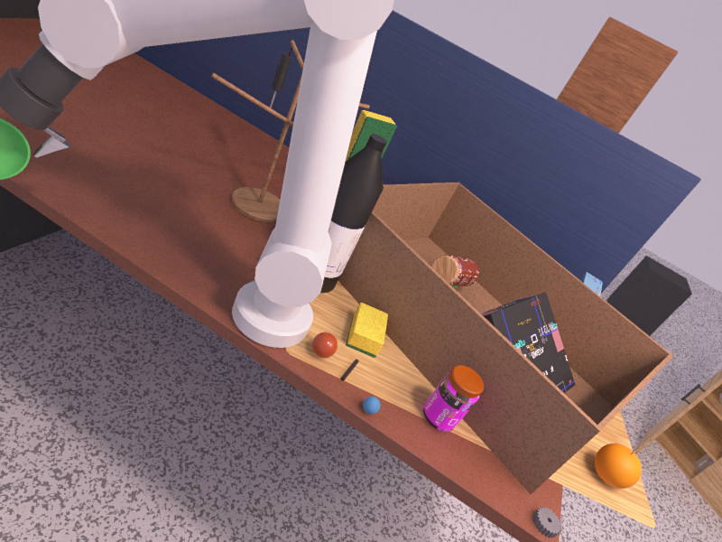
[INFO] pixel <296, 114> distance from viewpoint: 26.0in
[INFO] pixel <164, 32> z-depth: 25.2in
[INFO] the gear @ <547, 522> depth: 29.6in
